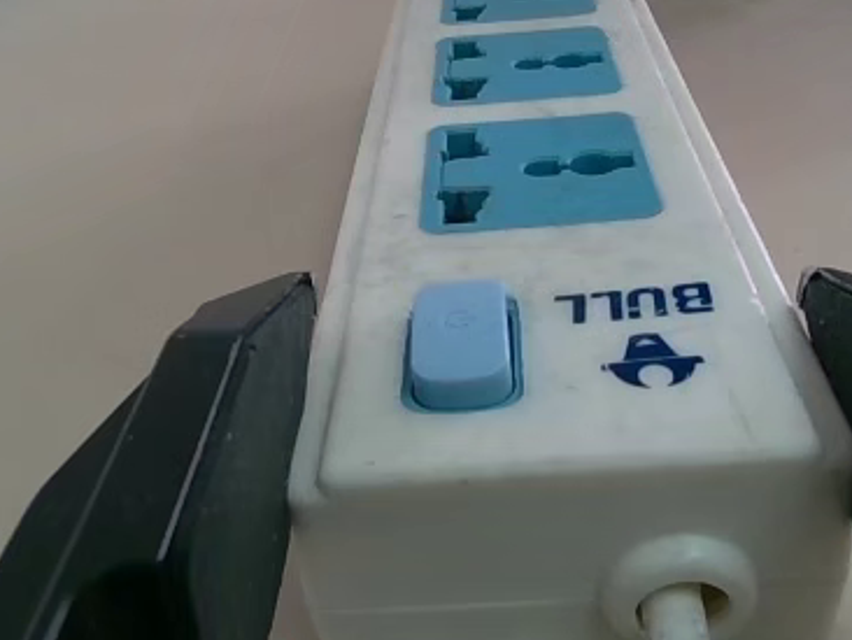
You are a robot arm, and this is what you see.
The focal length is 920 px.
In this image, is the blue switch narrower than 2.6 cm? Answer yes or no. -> Yes
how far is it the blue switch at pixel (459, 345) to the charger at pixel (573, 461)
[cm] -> 1.8 cm
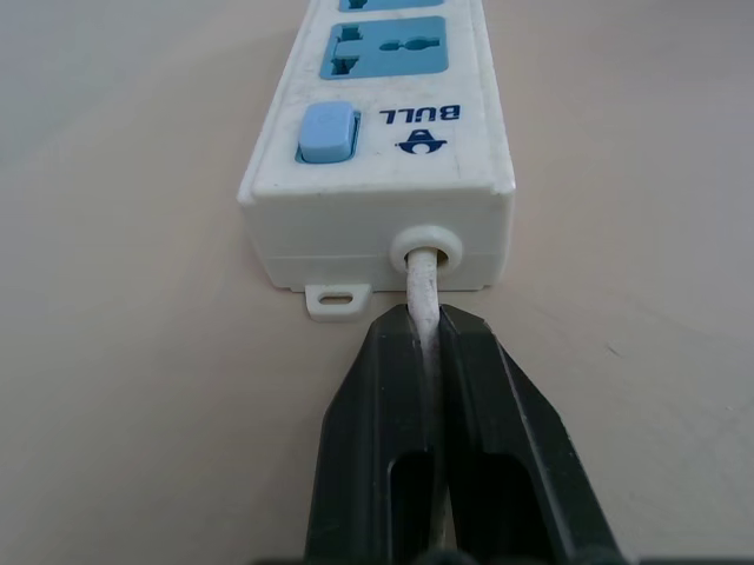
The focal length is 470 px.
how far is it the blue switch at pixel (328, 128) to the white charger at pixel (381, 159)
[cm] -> 1.4 cm
